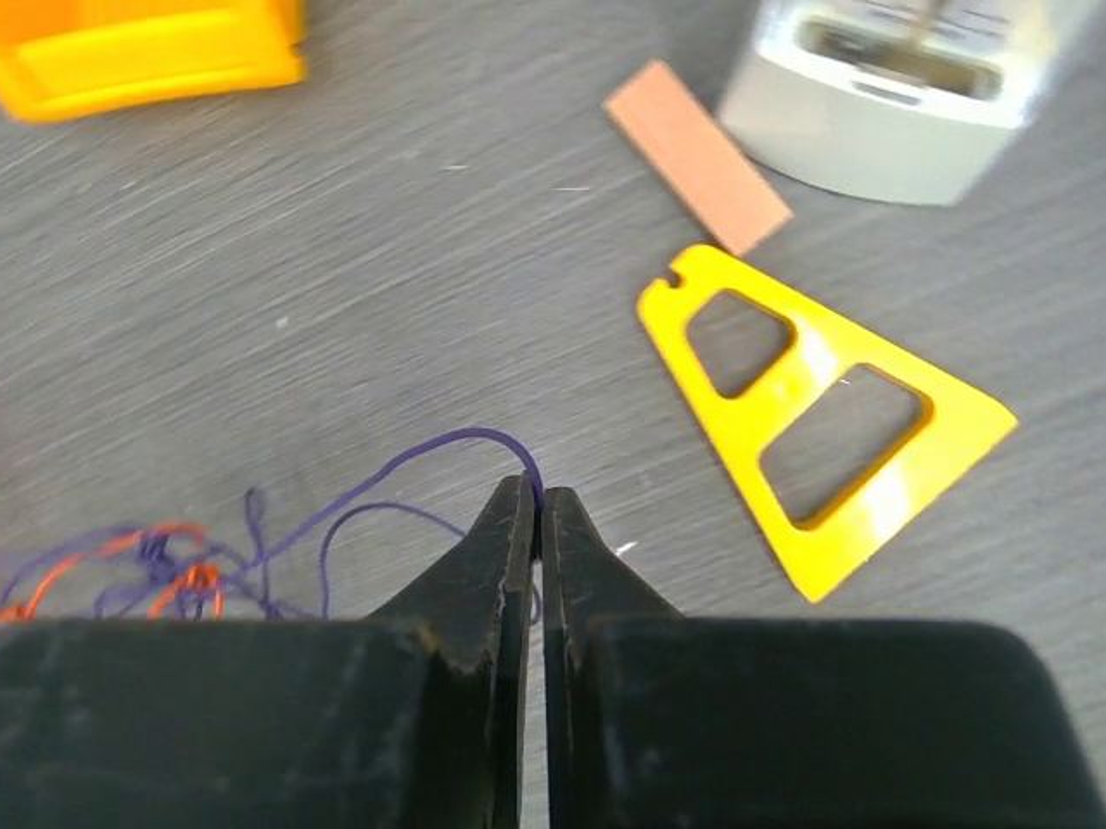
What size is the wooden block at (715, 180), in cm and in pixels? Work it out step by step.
True size ≈ 7.5 cm
Opposite edges: (629, 80), (764, 237)
Size in pixels = √((764 - 629)² + (237 - 80)²) = 207 px
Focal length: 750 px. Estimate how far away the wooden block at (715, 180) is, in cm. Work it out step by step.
Depth = focal length · true size / size in pixels = 750 · 7.5 / 207 = 27.2 cm
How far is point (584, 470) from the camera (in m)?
0.295
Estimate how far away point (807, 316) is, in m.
0.264
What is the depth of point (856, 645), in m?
0.034
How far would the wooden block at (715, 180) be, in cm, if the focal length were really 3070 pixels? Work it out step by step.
Depth = focal length · true size / size in pixels = 3070 · 7.5 / 207 = 111.2 cm
